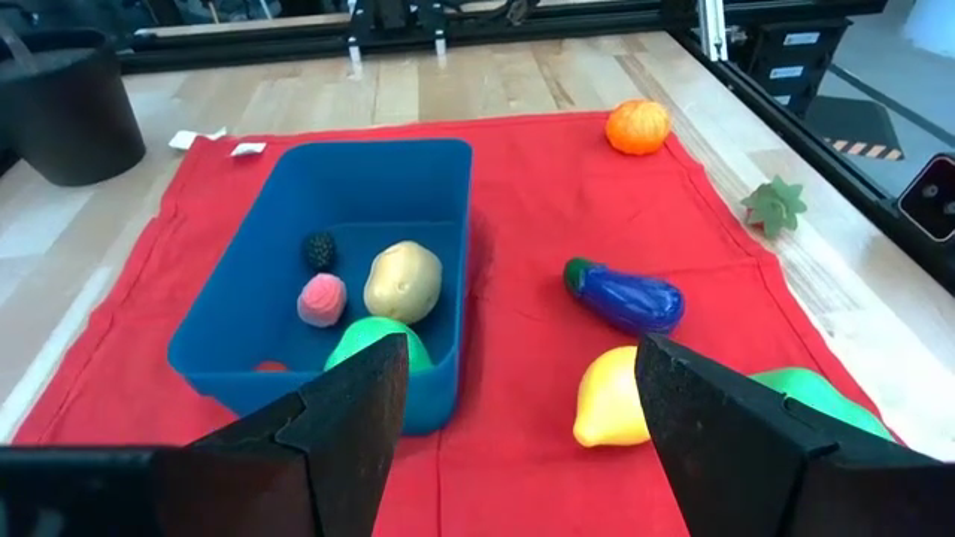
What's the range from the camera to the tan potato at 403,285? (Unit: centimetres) 27.1 cm
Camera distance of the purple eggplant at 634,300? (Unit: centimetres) 26.7 cm
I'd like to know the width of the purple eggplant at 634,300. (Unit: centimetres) 3.0 cm
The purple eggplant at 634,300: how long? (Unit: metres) 0.067 m
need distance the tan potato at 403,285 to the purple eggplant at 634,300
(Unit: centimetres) 12.9 cm
